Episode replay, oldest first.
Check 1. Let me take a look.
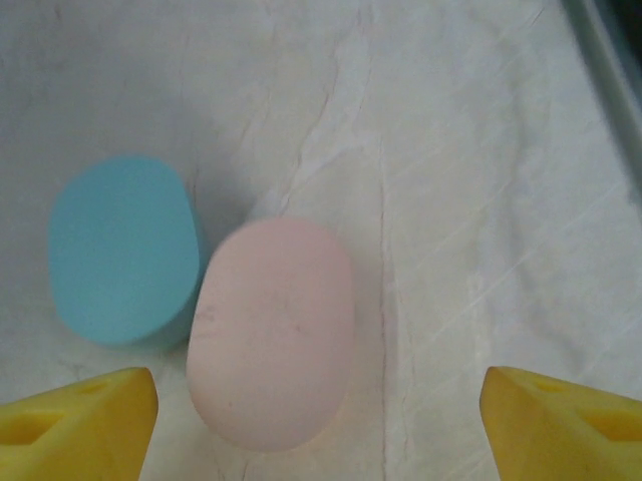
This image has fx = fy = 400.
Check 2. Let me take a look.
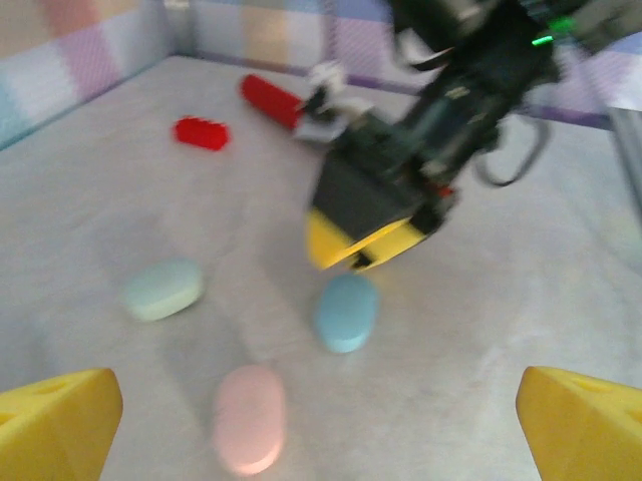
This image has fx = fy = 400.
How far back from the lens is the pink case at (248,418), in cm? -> 22.5
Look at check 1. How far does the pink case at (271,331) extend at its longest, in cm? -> 5.7
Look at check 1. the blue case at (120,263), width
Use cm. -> 4.3
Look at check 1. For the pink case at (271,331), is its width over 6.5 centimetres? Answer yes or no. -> No.
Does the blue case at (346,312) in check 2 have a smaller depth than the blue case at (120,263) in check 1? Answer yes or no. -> No.
